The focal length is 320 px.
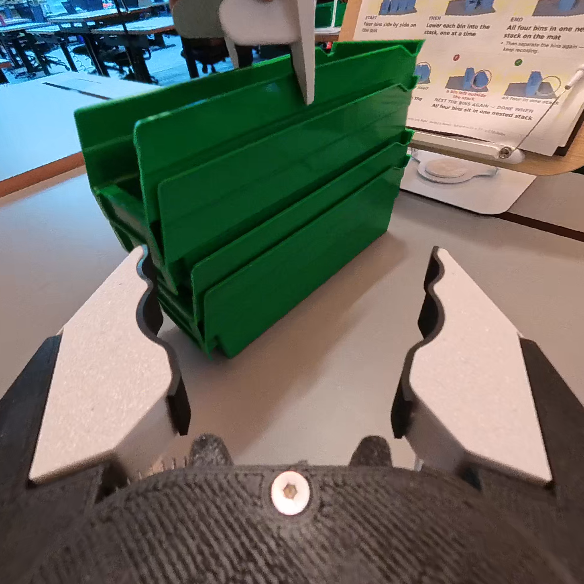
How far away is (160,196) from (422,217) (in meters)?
0.371

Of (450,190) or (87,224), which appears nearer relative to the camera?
(450,190)

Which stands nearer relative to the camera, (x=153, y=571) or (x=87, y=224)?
(x=153, y=571)

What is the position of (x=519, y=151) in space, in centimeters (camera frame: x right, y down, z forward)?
(23.9, -14.9, 33.1)

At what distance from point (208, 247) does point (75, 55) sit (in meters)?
6.507

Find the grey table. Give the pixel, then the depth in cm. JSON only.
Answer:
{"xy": [9, 257], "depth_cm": 46.7}

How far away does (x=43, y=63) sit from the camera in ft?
14.687

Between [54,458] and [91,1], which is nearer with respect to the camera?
[54,458]

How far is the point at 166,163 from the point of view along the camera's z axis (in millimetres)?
169

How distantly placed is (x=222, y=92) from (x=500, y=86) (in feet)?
0.968

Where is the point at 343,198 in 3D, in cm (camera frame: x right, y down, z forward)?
(5.0, -9.2, 30.7)

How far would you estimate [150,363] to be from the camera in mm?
76

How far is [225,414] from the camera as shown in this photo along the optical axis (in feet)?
0.911

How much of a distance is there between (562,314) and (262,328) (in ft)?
0.943

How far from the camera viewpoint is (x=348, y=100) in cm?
25.3

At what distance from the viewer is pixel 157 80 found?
13.833 feet

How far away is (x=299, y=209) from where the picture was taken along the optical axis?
10.37 inches

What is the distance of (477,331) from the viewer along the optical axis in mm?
85
